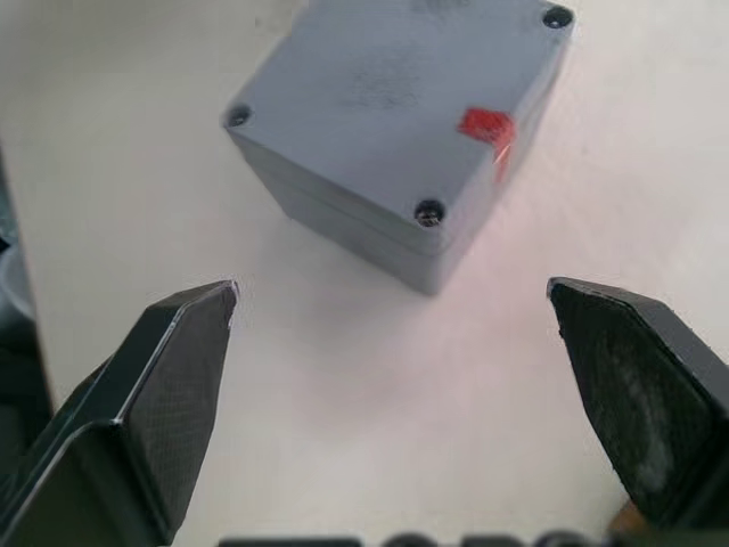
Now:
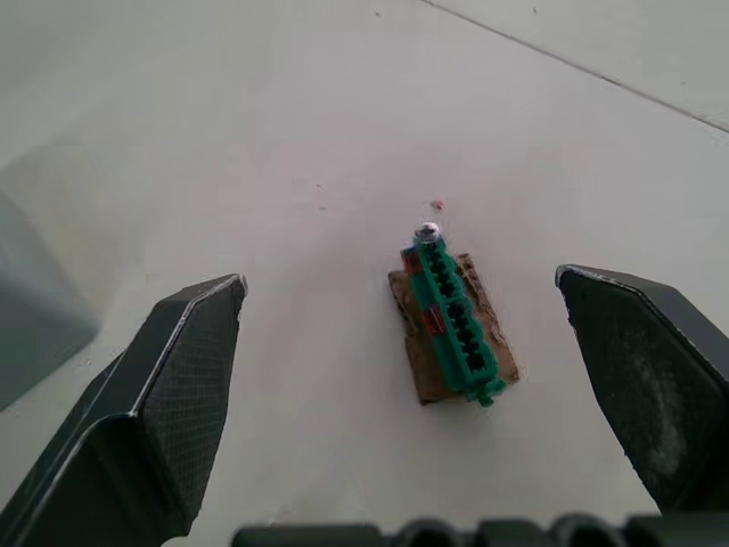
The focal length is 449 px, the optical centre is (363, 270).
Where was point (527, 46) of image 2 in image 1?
out of view
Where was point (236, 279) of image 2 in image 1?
on the gripper
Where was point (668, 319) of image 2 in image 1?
on the gripper
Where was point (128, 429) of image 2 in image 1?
on the gripper
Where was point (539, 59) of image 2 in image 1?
out of view
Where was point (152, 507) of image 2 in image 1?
on the gripper
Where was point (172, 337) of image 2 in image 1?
on the gripper
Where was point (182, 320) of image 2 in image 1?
on the gripper
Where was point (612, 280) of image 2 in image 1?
on the gripper
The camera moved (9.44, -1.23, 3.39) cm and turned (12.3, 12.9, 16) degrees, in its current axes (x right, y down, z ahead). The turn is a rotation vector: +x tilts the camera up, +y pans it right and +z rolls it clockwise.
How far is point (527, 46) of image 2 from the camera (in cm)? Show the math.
In image 1: out of view, so can't triangulate
Depth ≈ 20.4 cm
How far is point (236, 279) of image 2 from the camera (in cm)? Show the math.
In image 1: it moves with the camera, so can't triangulate
Depth ≈ 9.8 cm
